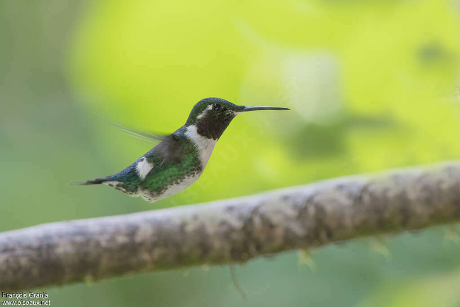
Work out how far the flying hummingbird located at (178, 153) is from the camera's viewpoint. Close to 22.2 cm.
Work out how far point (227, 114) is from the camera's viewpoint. Close to 21.7 cm.
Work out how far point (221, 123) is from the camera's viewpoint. Close to 21.6 cm.
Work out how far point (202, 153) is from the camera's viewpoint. Close to 21.2 cm.
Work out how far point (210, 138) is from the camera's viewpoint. Close to 21.6 cm.
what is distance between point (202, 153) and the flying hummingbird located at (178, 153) I get 1.3 cm.
